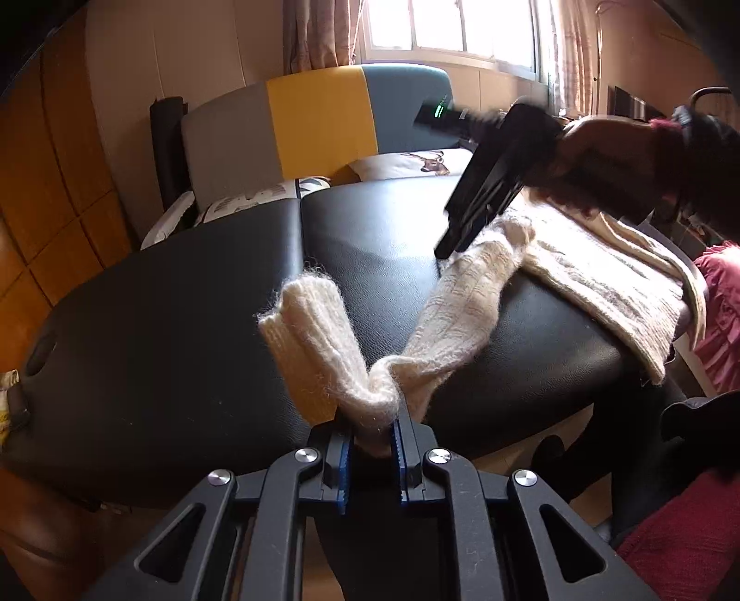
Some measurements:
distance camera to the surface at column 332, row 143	89.0 centimeters
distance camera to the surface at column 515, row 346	23.6 centimeters
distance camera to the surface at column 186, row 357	27.1 centimeters
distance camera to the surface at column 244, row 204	77.8 centimeters
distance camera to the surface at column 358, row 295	30.8 centimeters
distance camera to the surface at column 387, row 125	91.6 centimeters
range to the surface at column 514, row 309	26.7 centimeters
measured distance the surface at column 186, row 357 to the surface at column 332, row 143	93.3 centimeters
